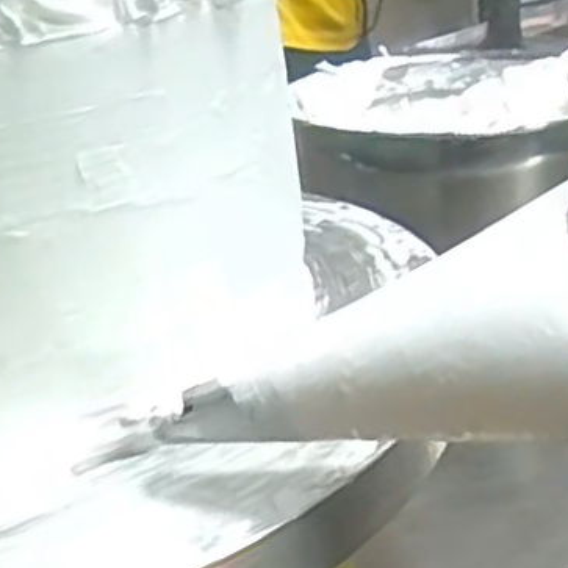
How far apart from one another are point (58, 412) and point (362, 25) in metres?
1.23

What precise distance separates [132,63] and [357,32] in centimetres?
120.3

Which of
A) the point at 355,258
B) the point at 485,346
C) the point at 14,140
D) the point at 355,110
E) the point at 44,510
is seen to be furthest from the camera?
the point at 355,110

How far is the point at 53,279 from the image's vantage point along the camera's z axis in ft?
0.70

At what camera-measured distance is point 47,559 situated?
20.5 centimetres

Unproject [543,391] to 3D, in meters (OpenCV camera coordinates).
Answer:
(0.045, 0.019, 0.163)

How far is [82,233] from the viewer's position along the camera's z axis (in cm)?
21.2

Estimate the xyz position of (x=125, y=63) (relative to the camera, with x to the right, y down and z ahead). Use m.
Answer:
(-0.035, -0.049, 0.209)

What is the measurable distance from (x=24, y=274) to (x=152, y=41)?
6.0 centimetres

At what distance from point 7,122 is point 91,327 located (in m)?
0.05

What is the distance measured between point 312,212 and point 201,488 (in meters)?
0.18

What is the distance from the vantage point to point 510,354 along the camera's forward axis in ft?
0.54

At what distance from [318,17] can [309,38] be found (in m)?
0.03

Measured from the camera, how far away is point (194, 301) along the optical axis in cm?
22.9

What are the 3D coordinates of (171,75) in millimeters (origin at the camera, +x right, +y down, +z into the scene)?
(-26, -48, 218)

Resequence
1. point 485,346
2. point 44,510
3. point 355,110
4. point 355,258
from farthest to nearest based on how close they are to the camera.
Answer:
1. point 355,110
2. point 355,258
3. point 44,510
4. point 485,346

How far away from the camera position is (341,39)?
1.34 meters

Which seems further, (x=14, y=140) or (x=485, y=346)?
(x=14, y=140)

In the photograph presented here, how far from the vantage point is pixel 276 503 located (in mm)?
213

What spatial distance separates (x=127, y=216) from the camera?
0.22m

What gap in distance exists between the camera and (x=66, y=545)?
8.25 inches

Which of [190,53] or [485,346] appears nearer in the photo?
[485,346]
